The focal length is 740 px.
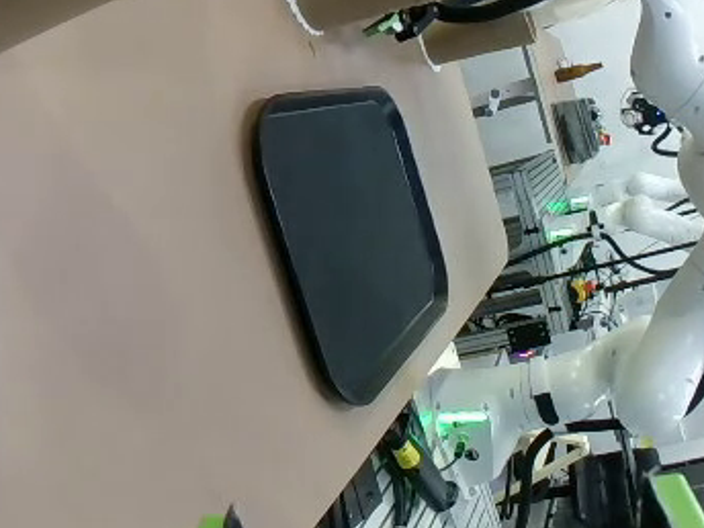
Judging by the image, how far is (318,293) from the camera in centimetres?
61.8

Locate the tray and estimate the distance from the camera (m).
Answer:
[348,240], 0.709 m

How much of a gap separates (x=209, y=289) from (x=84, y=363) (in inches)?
5.10

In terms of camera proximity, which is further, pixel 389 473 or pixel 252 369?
pixel 389 473

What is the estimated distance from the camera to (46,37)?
0.364m

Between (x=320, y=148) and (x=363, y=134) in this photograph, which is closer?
(x=320, y=148)

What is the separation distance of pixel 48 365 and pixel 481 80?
2452mm

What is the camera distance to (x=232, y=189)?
20.62 inches

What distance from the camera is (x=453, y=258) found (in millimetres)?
1039

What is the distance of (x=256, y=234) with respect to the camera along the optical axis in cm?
54.0

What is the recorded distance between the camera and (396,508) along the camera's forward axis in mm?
961

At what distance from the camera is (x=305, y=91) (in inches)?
26.84

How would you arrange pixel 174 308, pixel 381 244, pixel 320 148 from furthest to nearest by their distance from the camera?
pixel 381 244
pixel 320 148
pixel 174 308

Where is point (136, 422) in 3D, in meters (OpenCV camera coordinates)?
(-0.116, 0.084, 0.379)

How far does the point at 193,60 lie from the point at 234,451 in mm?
267

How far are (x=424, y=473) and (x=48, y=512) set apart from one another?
28.45 inches

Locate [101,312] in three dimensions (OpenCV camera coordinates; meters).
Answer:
(-0.131, 0.025, 0.372)

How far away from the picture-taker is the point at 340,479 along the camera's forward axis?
0.574 m
